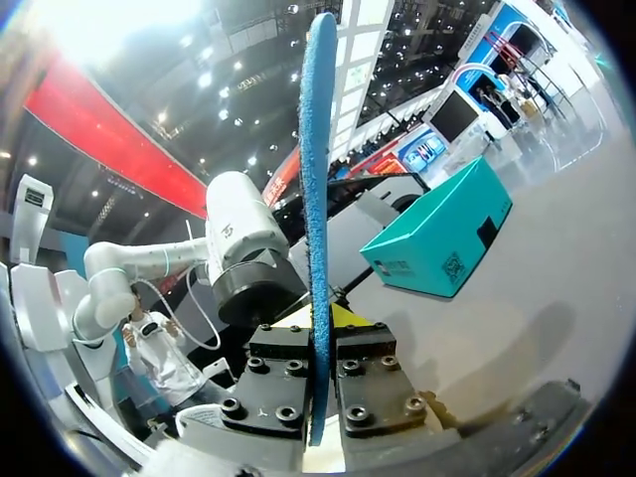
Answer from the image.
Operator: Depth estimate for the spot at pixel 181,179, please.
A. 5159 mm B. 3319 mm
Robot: A
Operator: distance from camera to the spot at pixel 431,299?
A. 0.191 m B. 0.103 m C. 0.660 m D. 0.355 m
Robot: D
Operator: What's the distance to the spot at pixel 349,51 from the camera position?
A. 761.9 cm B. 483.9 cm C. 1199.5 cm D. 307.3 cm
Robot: B
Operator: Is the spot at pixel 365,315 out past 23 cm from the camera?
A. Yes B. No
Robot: A
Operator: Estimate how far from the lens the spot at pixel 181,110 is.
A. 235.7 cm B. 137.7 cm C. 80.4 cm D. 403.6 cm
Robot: D
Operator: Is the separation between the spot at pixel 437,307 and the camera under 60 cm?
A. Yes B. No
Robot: A
